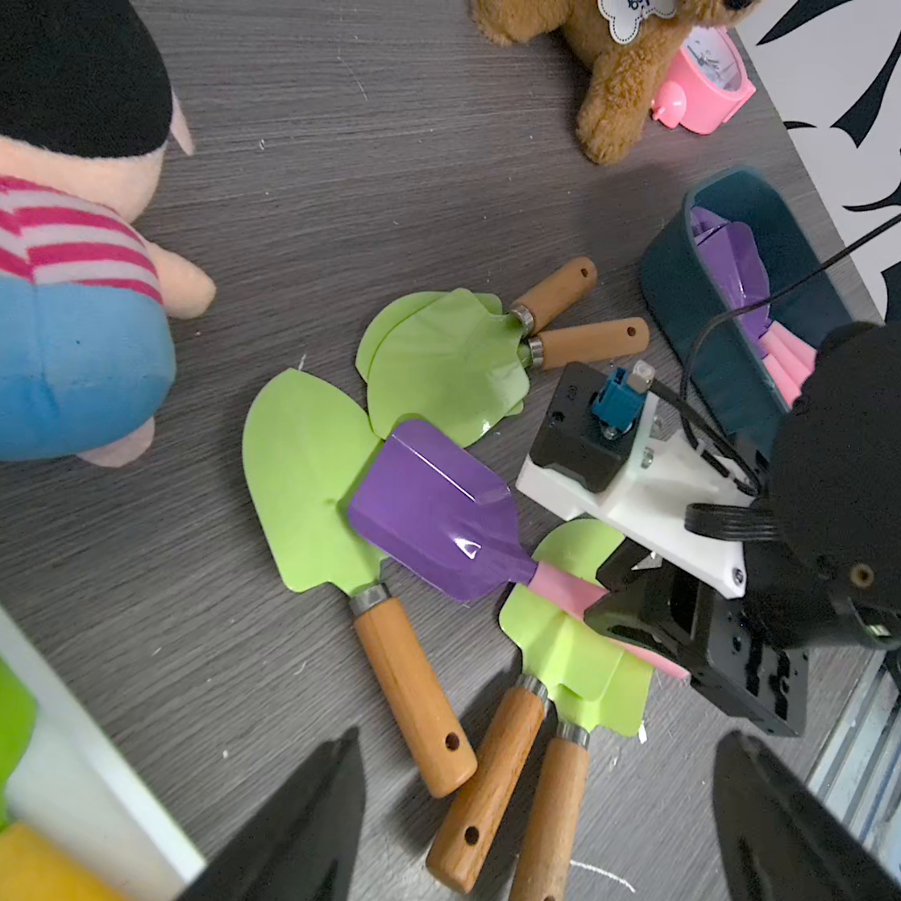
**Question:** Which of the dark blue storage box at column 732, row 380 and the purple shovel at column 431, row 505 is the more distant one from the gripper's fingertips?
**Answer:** The dark blue storage box.

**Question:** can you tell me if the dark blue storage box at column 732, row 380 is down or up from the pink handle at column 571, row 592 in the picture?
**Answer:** Up.

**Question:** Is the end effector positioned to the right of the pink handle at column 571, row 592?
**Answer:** Nope.

